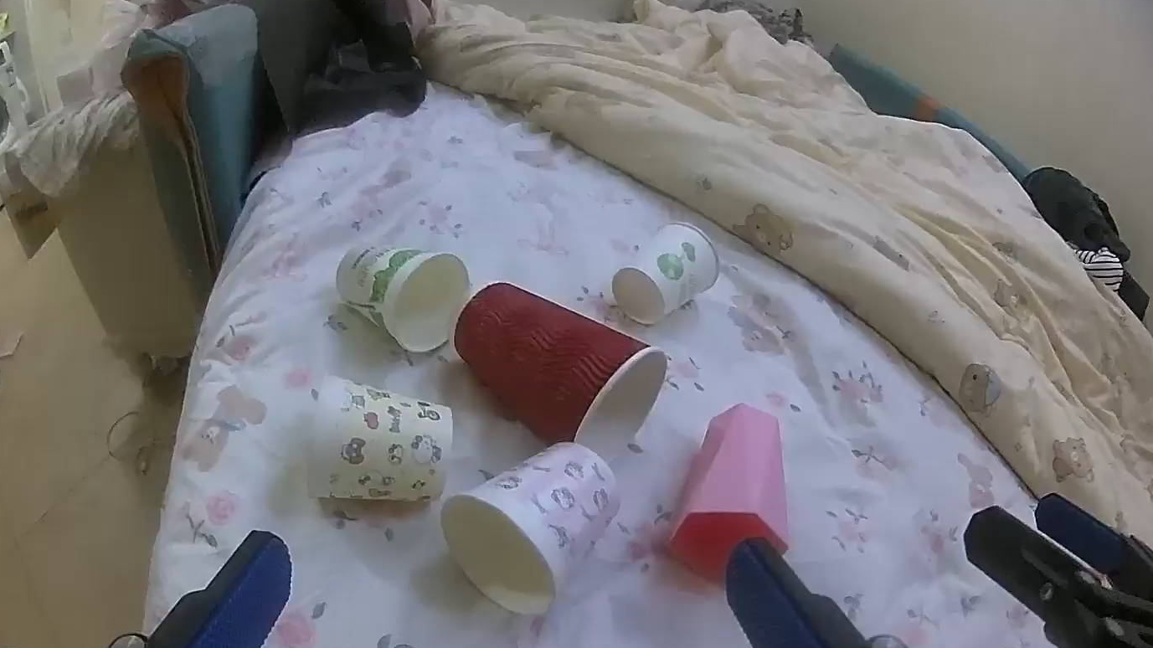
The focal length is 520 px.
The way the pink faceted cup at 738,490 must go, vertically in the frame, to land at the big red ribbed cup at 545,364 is up.
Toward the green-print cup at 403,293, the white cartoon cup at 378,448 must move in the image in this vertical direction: up.
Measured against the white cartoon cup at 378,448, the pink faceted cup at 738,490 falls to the right in the image.
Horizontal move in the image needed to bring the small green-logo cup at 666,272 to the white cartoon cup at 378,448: left.
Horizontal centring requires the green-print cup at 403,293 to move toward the right.
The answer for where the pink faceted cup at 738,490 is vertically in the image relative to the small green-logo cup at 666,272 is down.
